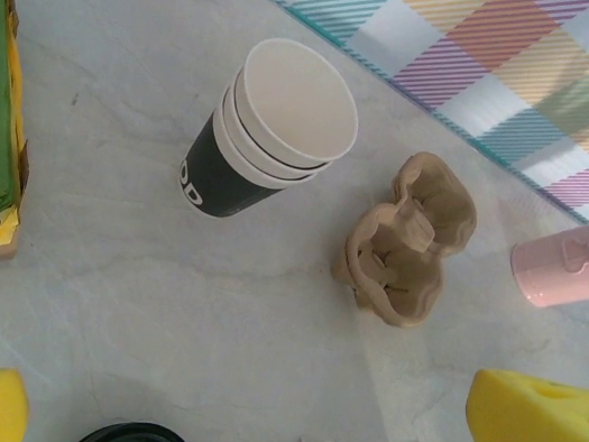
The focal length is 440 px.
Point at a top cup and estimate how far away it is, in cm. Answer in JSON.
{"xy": [296, 104], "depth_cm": 29.7}
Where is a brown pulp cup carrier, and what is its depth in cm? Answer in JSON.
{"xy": [398, 242], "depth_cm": 44.1}
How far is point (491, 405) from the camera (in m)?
0.085
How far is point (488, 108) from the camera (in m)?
0.626
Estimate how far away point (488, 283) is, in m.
0.557
